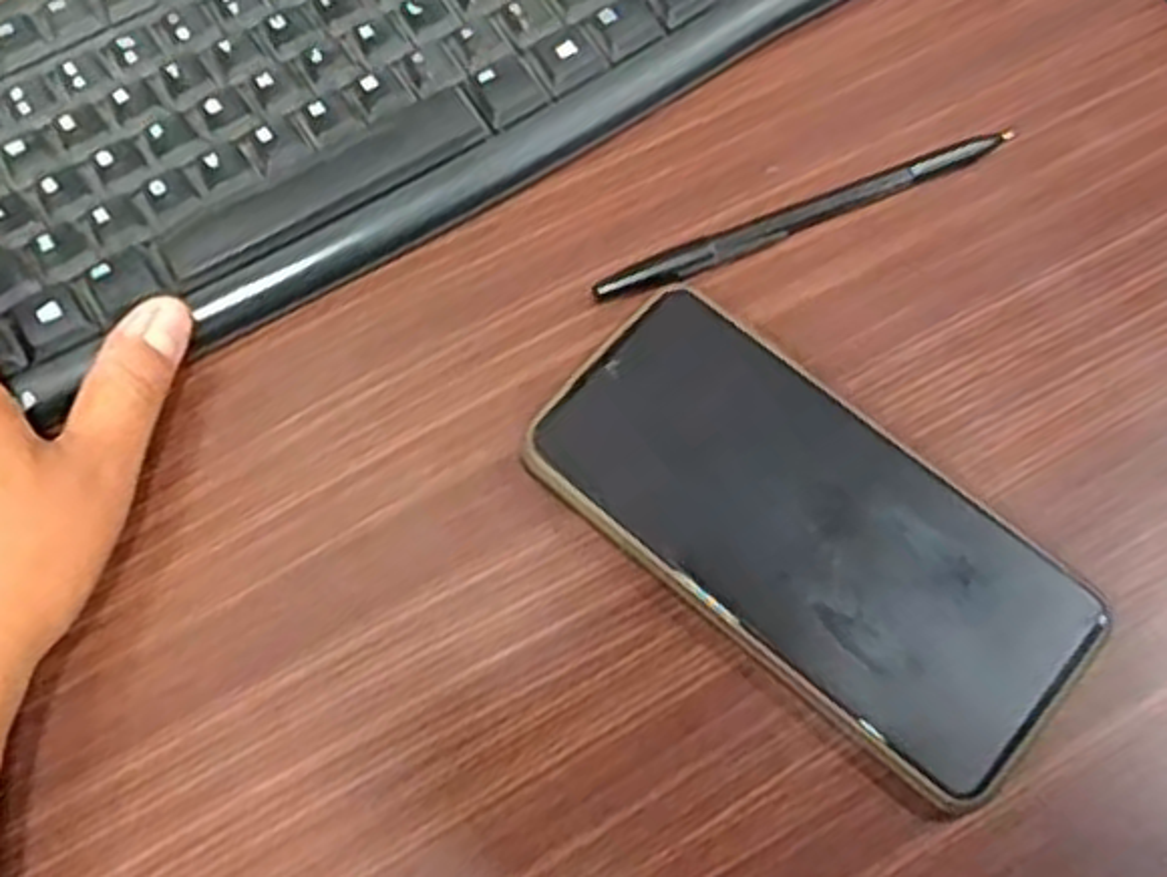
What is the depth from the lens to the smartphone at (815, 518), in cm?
36.4
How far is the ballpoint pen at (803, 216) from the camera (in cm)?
40.9
